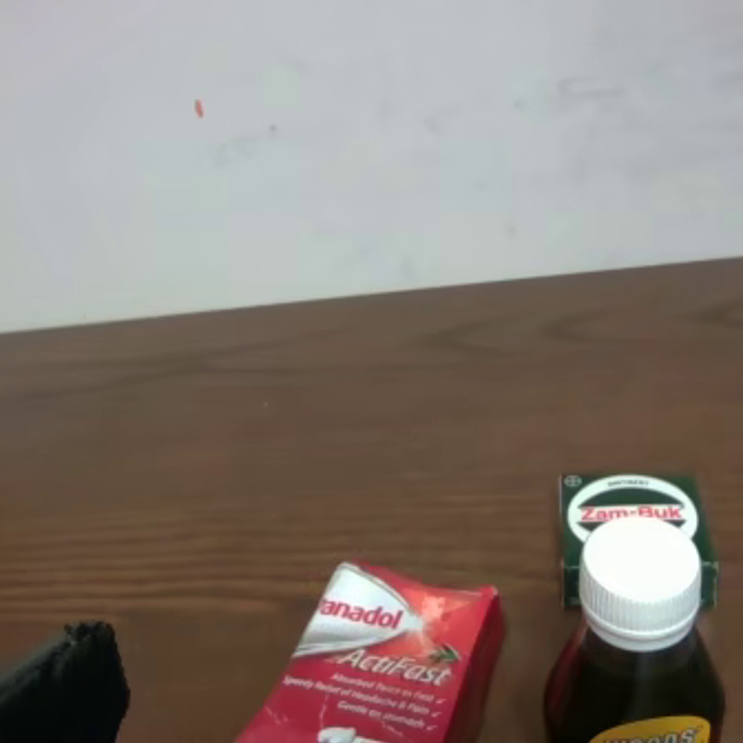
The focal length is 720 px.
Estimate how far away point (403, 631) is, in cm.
26.6
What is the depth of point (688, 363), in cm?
46.9
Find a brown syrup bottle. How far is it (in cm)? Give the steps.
Pixel: (637, 673)
Edges: (562, 656), (708, 656)
Span in the image = 708 - 562 = 146 px
True span ≈ 3.9 cm
Distance = focal length × true span / span in the image = 720 × 3.9 / 146 = 19.2 cm
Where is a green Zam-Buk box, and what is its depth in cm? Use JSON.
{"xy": [635, 494], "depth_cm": 32.8}
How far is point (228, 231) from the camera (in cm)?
59.4
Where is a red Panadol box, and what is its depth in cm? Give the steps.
Pixel: (377, 686)
Edges: (282, 674), (482, 713)
Span in the image = √((482 - 282)² + (713 - 674)²) = 204 px
True span ≈ 7.3 cm
Distance = focal length × true span / span in the image = 720 × 7.3 / 204 = 25.8 cm
